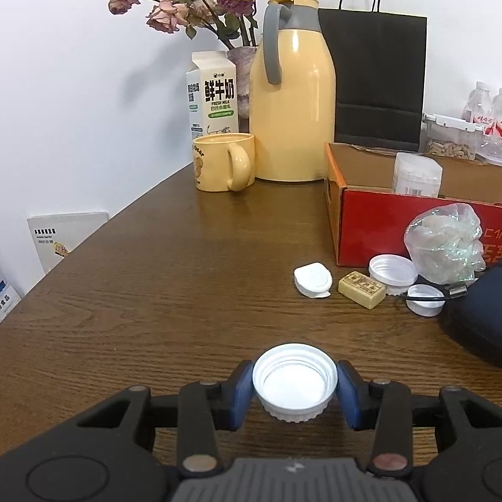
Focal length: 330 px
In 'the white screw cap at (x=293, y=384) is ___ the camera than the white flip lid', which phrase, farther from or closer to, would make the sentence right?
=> closer to
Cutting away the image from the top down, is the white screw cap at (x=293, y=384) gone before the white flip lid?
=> no
